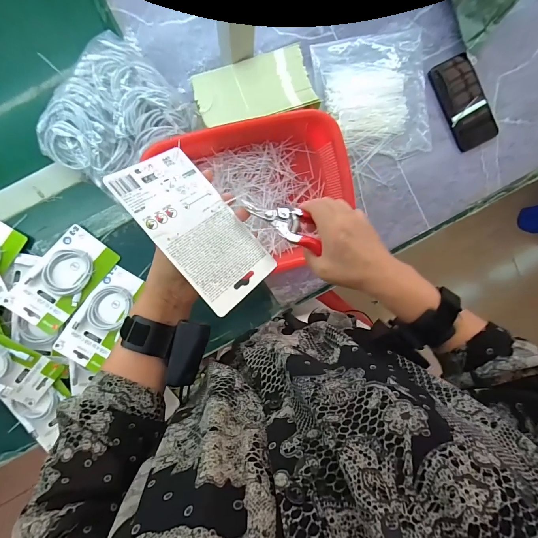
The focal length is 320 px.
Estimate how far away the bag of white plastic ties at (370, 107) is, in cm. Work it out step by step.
Edge pixels: (369, 35), (395, 160)
Physical size ≈ 24.0 cm
Size in pixels = √((395 - 369)² + (160 - 35)²) = 128 px
Distance = focal length × physical size / size in pixels = 320 × 24.0 / 128 = 60.0 cm
